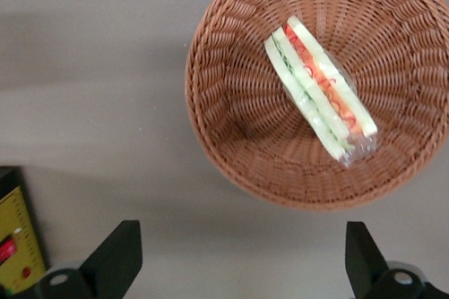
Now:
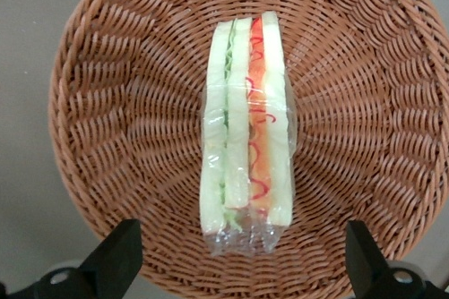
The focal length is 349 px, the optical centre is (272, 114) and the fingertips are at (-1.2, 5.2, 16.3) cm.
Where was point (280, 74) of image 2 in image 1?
[322, 52]
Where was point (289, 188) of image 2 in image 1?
[366, 113]
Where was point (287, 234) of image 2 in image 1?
[378, 139]
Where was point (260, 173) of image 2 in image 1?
[346, 113]
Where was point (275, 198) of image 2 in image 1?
[362, 121]
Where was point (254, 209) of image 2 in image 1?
[354, 133]
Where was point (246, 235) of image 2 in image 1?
[358, 148]
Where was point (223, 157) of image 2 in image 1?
[321, 116]
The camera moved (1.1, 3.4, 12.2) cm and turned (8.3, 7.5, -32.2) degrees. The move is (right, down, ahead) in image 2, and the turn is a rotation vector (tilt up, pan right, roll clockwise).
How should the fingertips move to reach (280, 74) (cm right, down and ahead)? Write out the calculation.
Match in image 1: (322, 52)
Lens distortion: small
Without the rotation = (322, 52) rotated by (-8.3, -7.5, 32.2) degrees = (289, 124)
Shift in y = 124 − 74 = 50 px
Pixels from centre = 124 − 114 = 10 px
Depth = (focal length × move down − pixels from centre × move ahead) / shift = (349 × 3.4 − 10 × 12.2) / 50 = (1186.6 − 122) / 50 = 1064.6 / 50 = 21.3 cm
Right of the camera = (x − centre x) × depth / focal length = (280 − 272) × 21.3 / 349 = 0.5 cm
Down from the camera = (y − centre y) × depth / focal length = (74 − 114) × 21.3 / 349 = -2.4 cm
Offset = (right, down, depth) − fingertips = (0.5, -2.4, 21.3) − (-1.2, 5.2, 16.3) = (1.7, -7.6, 5.0) cm
Would closing now pinch that exact spot? no
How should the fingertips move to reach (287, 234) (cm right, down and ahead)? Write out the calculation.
Match in image 1: (378, 139)
Lens distortion: small
Without the rotation = (378, 139) rotated by (-8.3, -7.5, 32.2) degrees = (291, 228)
Shift in y = 228 − 234 = -6 px, too small to triangulate
Depth by eye ≈ 30.3 cm
Right of the camera = (x − centre x) × depth / focal length = (287 − 272) × 30.3 / 349 = 1.3 cm
Down from the camera = (y − centre y) × depth / focal length = (234 − 114) × 30.3 / 349 = 10.4 cm
Offset = (right, down, depth) − fingertips = (1.3, 10.4, 30.3) − (-1.2, 5.2, 16.3) = (2.5, 5.2, 14.0) cm
Would closing now pinch that exact spot? no
